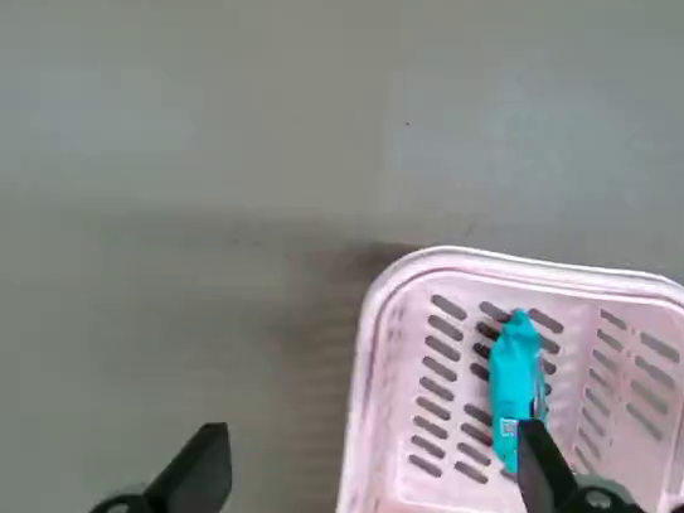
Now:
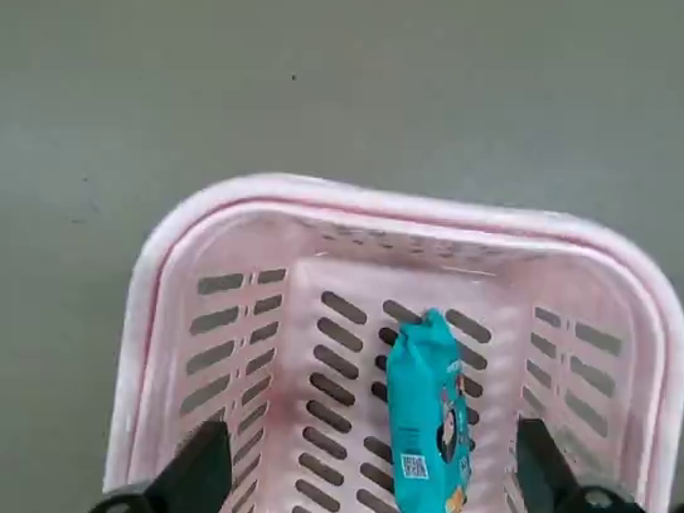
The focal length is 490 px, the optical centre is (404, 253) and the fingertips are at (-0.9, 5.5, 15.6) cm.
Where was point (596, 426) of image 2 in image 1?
[657, 407]
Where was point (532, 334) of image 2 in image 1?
[598, 330]
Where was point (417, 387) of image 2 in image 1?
[514, 372]
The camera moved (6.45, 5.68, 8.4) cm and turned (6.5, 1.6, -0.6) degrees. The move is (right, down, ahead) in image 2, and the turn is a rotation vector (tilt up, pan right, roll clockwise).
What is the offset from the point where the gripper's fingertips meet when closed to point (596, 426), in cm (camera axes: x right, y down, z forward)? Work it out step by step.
In image 1: (657, 407)
Lens distortion: small
Corrected for the turn = (657, 407) rotated by (-6.5, -1.6, 0.6) degrees = (649, 471)
Shift in x = 649 - 596 = 53 px
Pixels from centre = 649 - 404 = 245 px
Depth = (focal length * move right - pixels from centre * move ahead) / shift = (490 * 6.45 - 245 * 8.4) / 53 = (3160.5 - 2058) / 53 = 1102.5 / 53 = 20.8 cm
Right of the camera = (x - centre x) * depth / focal length = (596 - 404) * 20.8 / 490 = 8.2 cm
Down from the camera = (y - centre y) * depth / focal length = (426 - 253) * 20.8 / 490 = 7.3 cm
Offset = (right, down, depth) - fingertips = (8.2, 7.3, 20.8) - (-0.9, 5.5, 15.6) = (9.1, 1.8, 5.2) cm
Would closing now pinch that exact spot? no
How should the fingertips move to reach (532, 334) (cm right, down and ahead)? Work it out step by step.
In image 1: (598, 330)
Lens distortion: small
Corrected for the turn = (598, 330) rotated by (-6.5, -1.6, 0.6) degrees = (586, 389)
Shift in y = 389 - 334 = 55 px
Pixels from centre = 389 - 253 = 136 px
Depth = (focal length * move down - pixels from centre * move ahead) / shift = (490 * 5.68 - 136 * 8.4) / 55 = (2783.2 - 1142.4) / 55 = 1640.8 / 55 = 29.8 cm
Right of the camera = (x - centre x) * depth / focal length = (532 - 404) * 29.8 / 490 = 7.8 cm
Down from the camera = (y - centre y) * depth / focal length = (334 - 253) * 29.8 / 490 = 4.9 cm
Offset = (right, down, depth) - fingertips = (7.8, 4.9, 29.8) - (-0.9, 5.5, 15.6) = (8.7, -0.6, 14.2) cm
Would closing now pinch that exact spot? no
